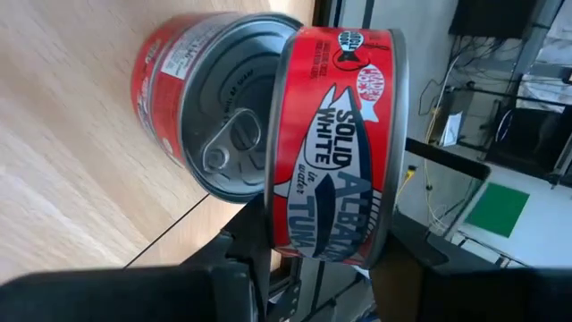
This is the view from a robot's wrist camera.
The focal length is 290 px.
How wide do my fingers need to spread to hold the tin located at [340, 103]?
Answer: about 0.034 m
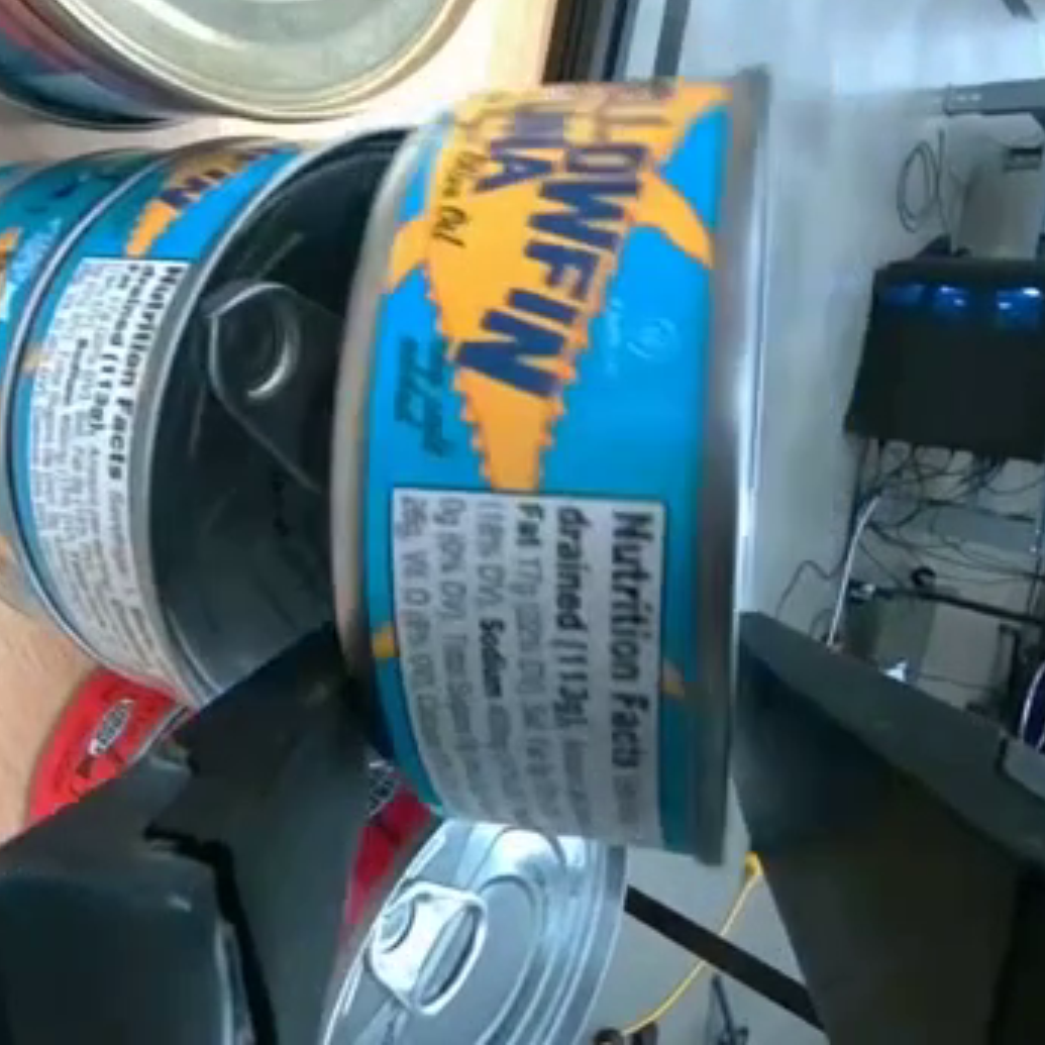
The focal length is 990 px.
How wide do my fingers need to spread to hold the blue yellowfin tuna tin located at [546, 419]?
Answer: about 0.035 m
